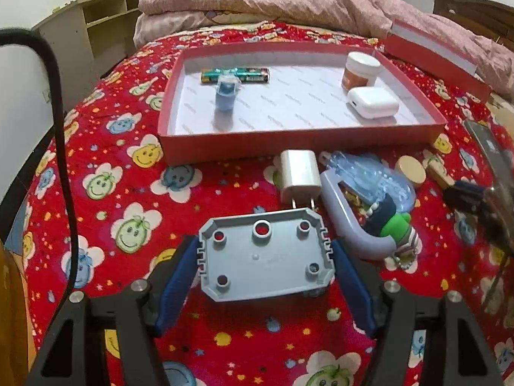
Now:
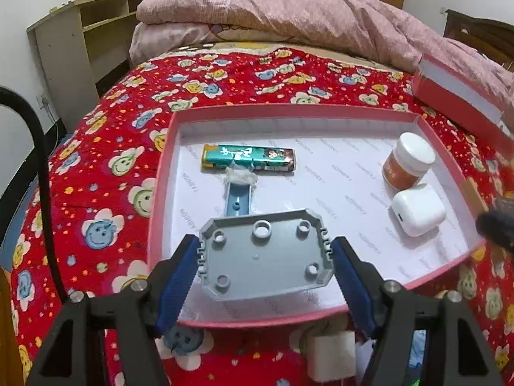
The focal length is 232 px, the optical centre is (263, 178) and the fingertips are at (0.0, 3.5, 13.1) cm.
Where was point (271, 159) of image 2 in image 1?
[251, 73]
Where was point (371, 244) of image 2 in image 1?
[330, 119]
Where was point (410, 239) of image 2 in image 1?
[366, 121]
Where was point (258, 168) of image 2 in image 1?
[242, 79]
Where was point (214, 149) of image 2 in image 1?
[209, 70]
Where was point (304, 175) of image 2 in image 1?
[277, 84]
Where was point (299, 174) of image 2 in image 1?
[273, 83]
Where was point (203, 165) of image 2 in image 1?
[202, 81]
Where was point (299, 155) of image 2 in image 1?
[272, 72]
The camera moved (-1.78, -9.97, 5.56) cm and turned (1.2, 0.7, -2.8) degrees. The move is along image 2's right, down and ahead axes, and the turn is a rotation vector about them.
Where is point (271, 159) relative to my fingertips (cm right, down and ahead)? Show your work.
In image 1: (251, 73)
Lens distortion: too large to triangulate
Depth by eye ≈ 19.3 cm
Right of the camera = (x - centre x) × depth / focal length = (271 - 263) × 19.3 / 232 = 0.7 cm
Down from the camera = (y - centre y) × depth / focal length = (159 - 178) × 19.3 / 232 = -1.6 cm
From the fingertips = (right, down, depth) - fingertips = (0.7, -1.6, 19.3) - (0.0, 3.5, 13.1) = (0.7, -5.1, 6.2) cm
Between the fingers? no
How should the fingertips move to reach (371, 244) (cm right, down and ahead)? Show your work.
In image 1: (330, 119)
Lens distortion: too large to triangulate
Depth by eye ≈ 16.1 cm
Right of the camera ≈ 8.4 cm
Down from the camera ≈ 5.1 cm
From the fingertips = (right, down, depth) - fingertips = (8.4, 5.1, 16.1) - (0.0, 3.5, 13.1) = (8.4, 1.6, 3.0) cm
Between the fingers? no
